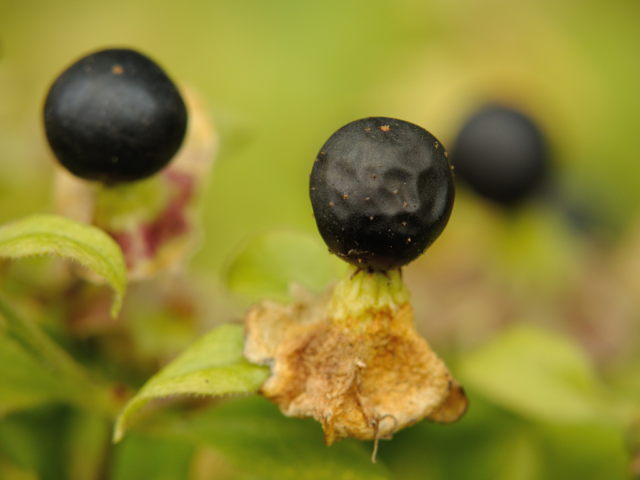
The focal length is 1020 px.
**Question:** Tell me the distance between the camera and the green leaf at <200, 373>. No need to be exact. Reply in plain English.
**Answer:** About 5 cm.

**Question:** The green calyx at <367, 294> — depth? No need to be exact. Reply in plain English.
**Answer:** The depth is 6 cm.

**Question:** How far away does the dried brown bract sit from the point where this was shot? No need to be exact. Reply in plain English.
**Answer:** It's about 5 cm away.

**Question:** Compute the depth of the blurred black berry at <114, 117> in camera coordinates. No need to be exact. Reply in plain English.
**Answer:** About 6 cm.

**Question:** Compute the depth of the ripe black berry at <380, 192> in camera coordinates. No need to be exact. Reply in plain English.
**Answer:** About 5 cm from the camera.

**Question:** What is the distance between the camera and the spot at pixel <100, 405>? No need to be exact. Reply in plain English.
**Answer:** Roughly 6 cm.

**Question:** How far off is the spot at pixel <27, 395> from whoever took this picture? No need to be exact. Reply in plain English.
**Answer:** Close to 6 cm.

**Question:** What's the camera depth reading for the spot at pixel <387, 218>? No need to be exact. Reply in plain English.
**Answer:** 5 cm or so.

